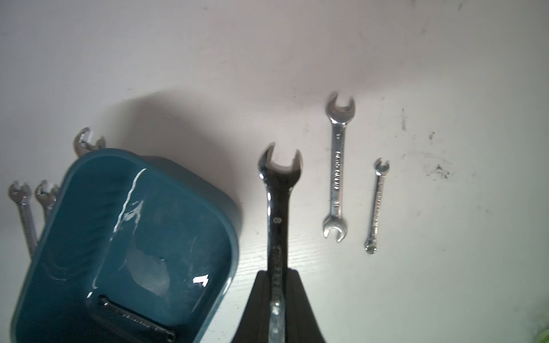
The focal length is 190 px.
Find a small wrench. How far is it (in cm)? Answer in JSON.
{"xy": [340, 115], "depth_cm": 20.5}
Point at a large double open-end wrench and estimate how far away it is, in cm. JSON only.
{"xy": [279, 177], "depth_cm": 8.5}
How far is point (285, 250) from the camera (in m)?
0.092
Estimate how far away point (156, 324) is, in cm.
24.4
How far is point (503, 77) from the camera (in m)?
0.195
